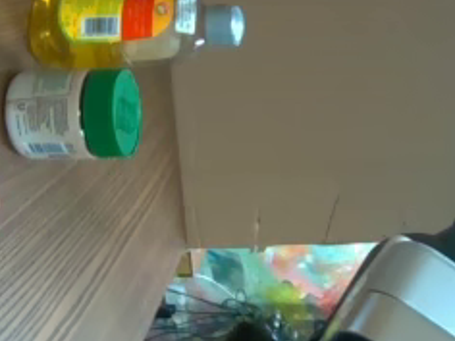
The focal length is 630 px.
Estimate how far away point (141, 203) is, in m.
0.77
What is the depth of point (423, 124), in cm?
88.3
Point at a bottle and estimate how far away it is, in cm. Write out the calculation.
Pixel: (101, 29)
Endpoints: (29, 29), (243, 29)
Apparent size = 243 - 29 = 214 px
Physical size ~ 16.5 cm
Depth = focal length * physical size / apparent size = 630 * 16.5 / 214 = 48.6 cm
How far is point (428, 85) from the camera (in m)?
0.86
